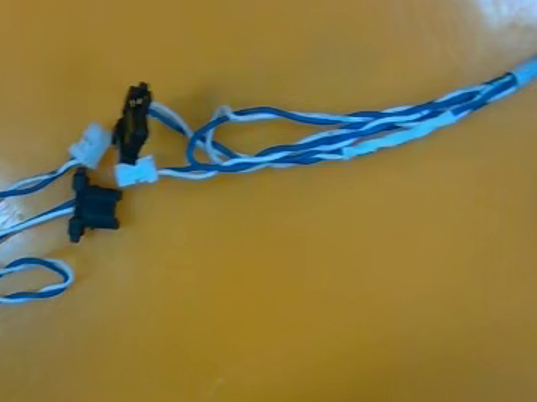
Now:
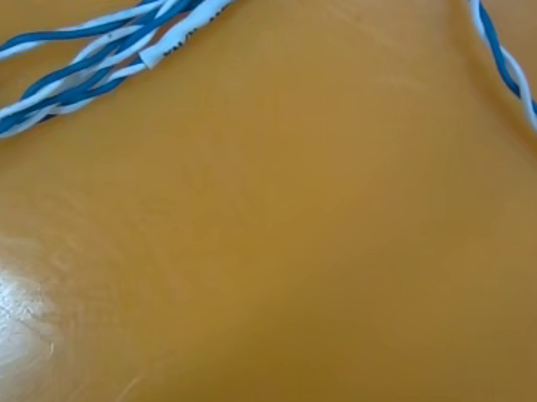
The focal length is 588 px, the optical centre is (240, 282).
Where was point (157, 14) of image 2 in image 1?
[363, 127]
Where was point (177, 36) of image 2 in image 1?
[371, 147]
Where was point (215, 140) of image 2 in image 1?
[366, 221]
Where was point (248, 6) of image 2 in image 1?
[422, 143]
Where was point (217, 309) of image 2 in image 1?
[323, 332]
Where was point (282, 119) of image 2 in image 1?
[416, 223]
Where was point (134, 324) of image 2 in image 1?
[262, 323]
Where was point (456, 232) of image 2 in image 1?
[500, 337]
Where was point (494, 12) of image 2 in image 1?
out of view
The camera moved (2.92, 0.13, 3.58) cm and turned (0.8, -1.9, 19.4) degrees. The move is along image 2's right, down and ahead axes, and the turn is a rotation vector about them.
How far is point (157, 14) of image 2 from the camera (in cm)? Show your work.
Match in image 1: (363, 127)
Lens distortion: small
Corrected for the turn = (363, 127) rotated by (-0.8, 1.9, -19.4) degrees = (325, 99)
Shift in x = 325 - 157 = 168 px
Pixels from centre = 325 - 240 = 85 px
Depth = (focal length × move right - pixels from centre × move ahead) / shift = (588 × 2.92 - 85 × 3.58) / 168 = (1716.96 - 304.3) / 168 = 1412.66 / 168 = 8.4 cm
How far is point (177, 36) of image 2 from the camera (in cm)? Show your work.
Match in image 1: (371, 147)
Lens distortion: small
Corrected for the turn = (371, 147) rotated by (-0.8, 1.9, -19.4) degrees = (339, 115)
Shift in x = 339 - 177 = 162 px
Pixels from centre = 339 - 240 = 99 px
Depth = (focal length × move right - pixels from centre × move ahead) / shift = (588 × 2.92 - 99 × 3.58) / 162 = (1716.96 - 354.42) / 162 = 1362.54 / 162 = 8.4 cm
